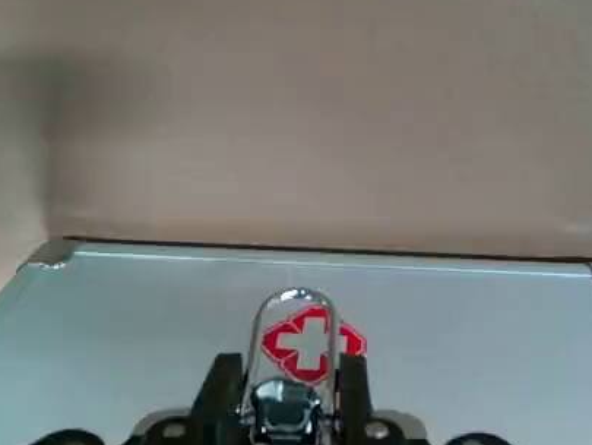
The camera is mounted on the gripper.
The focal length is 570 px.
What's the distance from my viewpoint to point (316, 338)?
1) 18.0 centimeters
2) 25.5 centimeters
1
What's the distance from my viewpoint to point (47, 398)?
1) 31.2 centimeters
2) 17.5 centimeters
2
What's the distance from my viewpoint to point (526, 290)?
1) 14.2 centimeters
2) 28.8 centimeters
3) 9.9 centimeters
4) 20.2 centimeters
4
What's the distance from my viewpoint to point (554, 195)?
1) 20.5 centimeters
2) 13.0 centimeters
1
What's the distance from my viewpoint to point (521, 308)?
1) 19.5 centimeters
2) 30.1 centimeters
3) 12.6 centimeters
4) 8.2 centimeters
1
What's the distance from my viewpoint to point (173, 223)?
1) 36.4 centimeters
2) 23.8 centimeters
2
